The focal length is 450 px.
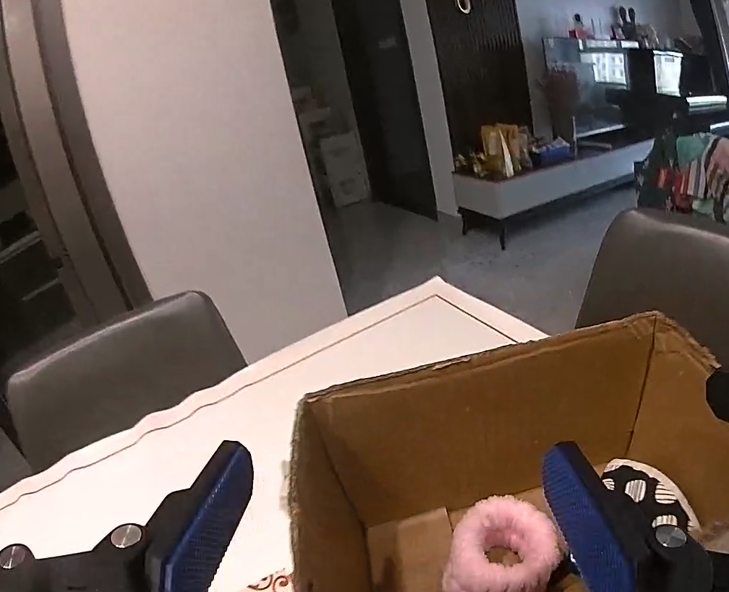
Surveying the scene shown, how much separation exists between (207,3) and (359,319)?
41.97 inches

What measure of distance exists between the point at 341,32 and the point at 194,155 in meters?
2.482

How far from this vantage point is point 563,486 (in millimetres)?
96

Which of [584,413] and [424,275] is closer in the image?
[584,413]

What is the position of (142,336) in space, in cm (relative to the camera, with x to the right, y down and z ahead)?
(-29.7, 4.9, 54.1)

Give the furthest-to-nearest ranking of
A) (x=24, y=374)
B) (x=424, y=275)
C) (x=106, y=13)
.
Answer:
1. (x=424, y=275)
2. (x=106, y=13)
3. (x=24, y=374)

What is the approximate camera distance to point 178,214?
3.986ft

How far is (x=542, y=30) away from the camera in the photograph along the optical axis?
239.3cm

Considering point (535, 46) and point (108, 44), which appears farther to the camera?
point (535, 46)

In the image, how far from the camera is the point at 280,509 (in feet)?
1.176

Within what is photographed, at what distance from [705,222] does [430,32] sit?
7.341 feet

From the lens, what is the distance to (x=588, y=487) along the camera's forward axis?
0.086m

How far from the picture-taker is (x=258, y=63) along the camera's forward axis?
1158 millimetres

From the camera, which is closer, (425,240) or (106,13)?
(106,13)

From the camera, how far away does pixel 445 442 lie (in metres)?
0.270

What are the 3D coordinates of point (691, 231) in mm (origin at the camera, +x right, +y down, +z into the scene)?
(352, -78, 387)

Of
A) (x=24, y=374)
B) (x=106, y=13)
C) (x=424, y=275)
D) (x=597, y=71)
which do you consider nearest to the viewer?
(x=24, y=374)

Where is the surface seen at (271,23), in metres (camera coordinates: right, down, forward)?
(-0.287, -0.810, 1.123)

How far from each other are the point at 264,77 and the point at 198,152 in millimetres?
289

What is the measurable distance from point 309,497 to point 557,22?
128.13 inches

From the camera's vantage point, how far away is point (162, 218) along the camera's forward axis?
1194 mm

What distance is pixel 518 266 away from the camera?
2171 millimetres

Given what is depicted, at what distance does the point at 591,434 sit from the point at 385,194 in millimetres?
3304
